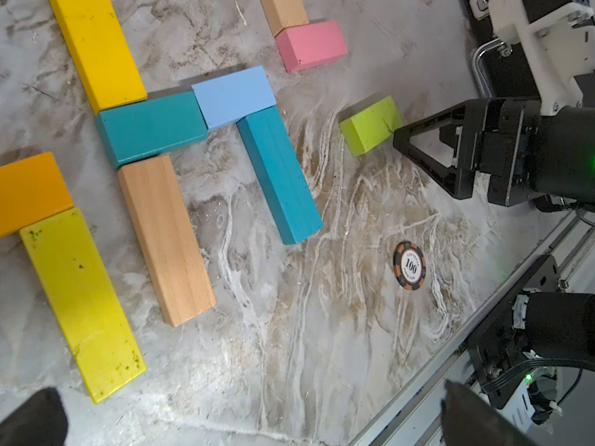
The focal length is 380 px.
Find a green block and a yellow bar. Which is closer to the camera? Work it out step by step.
Green block: at (369, 127), depth ~ 32.1 cm
Yellow bar: at (60, 245), depth ~ 19.0 cm
Compare the depths: 19.0 < 32.1
Answer: yellow bar
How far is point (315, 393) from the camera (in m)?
0.269
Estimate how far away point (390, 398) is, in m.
0.303
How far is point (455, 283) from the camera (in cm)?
36.9
